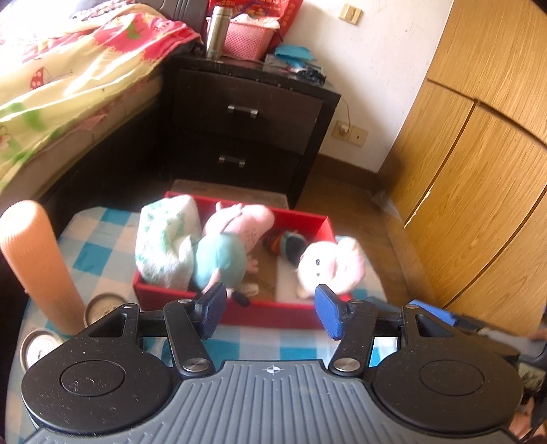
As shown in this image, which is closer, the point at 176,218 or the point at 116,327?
the point at 116,327

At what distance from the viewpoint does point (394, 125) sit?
3.514 ft

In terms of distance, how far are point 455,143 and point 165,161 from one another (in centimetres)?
102.6

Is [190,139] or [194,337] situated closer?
[194,337]

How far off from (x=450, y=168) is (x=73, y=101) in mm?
1052

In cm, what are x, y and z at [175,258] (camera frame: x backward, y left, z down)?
(-27.9, 11.2, 3.2)

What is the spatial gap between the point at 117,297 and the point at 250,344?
0.182 meters

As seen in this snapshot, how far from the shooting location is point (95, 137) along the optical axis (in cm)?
41.7

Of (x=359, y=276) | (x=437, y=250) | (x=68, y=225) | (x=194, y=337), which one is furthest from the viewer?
(x=437, y=250)

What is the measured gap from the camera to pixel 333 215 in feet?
3.442

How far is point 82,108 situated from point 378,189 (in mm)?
1251

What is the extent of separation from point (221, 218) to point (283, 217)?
12.7cm

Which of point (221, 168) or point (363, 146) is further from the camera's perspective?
point (363, 146)

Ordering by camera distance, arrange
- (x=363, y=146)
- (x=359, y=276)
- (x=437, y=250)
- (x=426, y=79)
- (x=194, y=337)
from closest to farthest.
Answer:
1. (x=194, y=337)
2. (x=359, y=276)
3. (x=437, y=250)
4. (x=426, y=79)
5. (x=363, y=146)

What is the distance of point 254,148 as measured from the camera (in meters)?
0.796

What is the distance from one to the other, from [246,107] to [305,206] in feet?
1.574

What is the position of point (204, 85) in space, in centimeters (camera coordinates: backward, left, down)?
(-65.5, 20.3, -43.2)

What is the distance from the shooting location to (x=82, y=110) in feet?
1.085

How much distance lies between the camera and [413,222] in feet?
2.901

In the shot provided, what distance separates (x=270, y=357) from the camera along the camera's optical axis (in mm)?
309

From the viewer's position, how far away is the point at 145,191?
76.4 centimetres

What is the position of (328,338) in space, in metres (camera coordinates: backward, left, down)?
(-0.348, -0.082, 0.159)

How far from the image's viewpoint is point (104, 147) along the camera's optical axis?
1.531 feet
